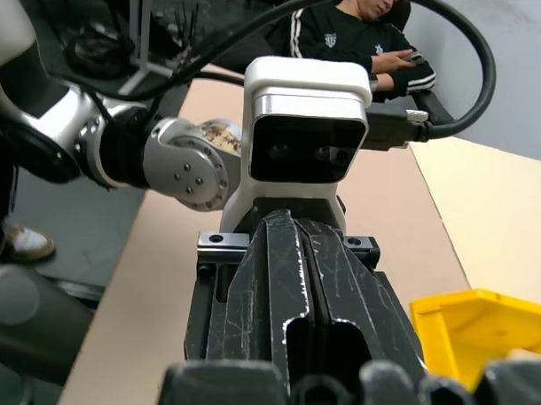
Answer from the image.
Q: Depth to the spot at pixel (x=429, y=223), please. [cm]
A: 48.7 centimeters
Q: Depth to the spot at pixel (x=294, y=76), please. [cm]
A: 11.8 centimeters
Q: Depth to the spot at pixel (x=325, y=88), please. [cm]
A: 11.9 centimeters
Q: Depth to the spot at pixel (x=160, y=176), please. [cm]
A: 24.2 centimeters
Q: Depth to the spot at pixel (x=146, y=308), please. [cm]
A: 29.7 centimeters
Q: Depth to the spot at pixel (x=229, y=324), please. [cm]
A: 6.1 centimeters
